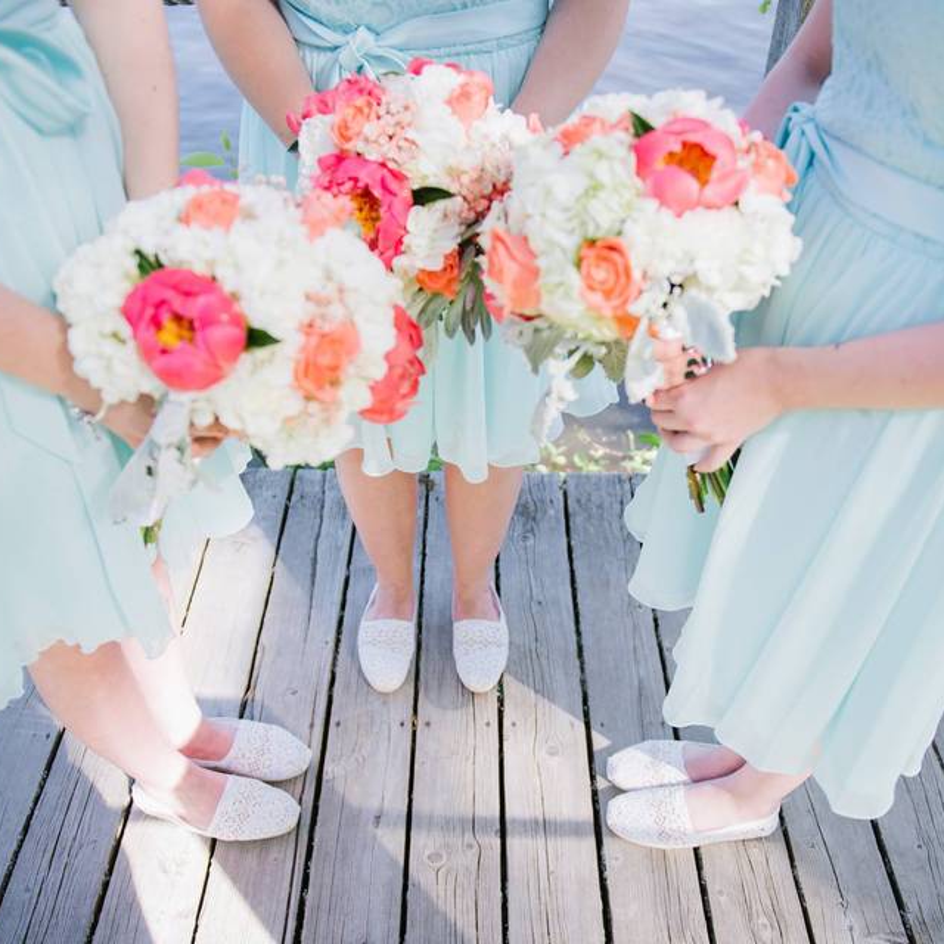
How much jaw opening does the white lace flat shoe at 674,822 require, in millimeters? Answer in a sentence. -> The white lace flat shoe at 674,822 is roughly 82 millimeters across.
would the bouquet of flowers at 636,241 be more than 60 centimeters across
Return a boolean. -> false
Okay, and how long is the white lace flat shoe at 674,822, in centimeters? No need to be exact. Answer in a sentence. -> In the real world, the longest dimension of the white lace flat shoe at 674,822 is about 22 centimeters.
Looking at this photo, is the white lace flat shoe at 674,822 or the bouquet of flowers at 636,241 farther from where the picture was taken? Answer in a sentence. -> Measured from the camera, the farther of the white lace flat shoe at 674,822 and the bouquet of flowers at 636,241 is the white lace flat shoe.
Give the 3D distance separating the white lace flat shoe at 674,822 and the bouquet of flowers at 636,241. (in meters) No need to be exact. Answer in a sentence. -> The bouquet of flowers at 636,241 lies at a distance from the white lace flat shoe at 674,822 of about 0.90 meters.
